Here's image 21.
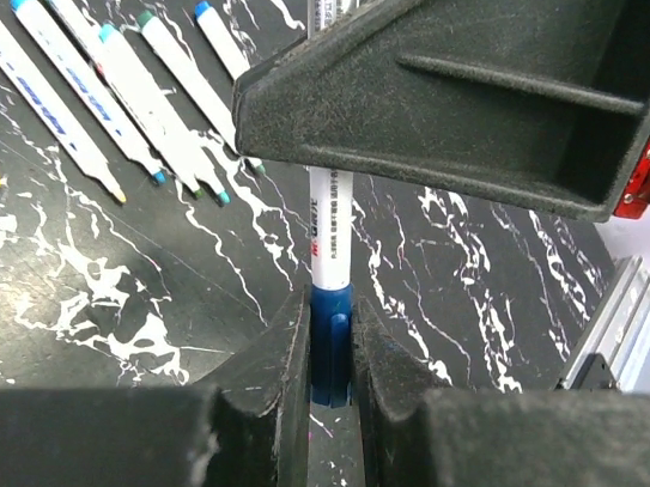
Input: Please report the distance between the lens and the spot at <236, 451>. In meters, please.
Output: Approximately 0.047 m.
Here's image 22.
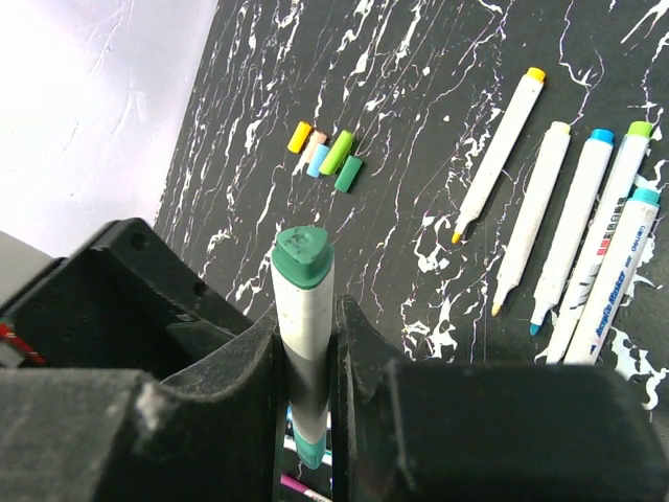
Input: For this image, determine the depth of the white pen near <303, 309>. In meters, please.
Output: Approximately 0.098 m.
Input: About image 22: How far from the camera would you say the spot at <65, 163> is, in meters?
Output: Approximately 0.644 m.
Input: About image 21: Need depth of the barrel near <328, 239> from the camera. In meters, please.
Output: Approximately 0.114 m.
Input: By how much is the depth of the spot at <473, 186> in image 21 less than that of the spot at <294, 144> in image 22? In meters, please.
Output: 0.313 m.
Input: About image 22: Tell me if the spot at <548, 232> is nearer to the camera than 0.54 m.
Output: Yes.
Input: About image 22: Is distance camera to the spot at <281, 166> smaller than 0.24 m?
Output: No.
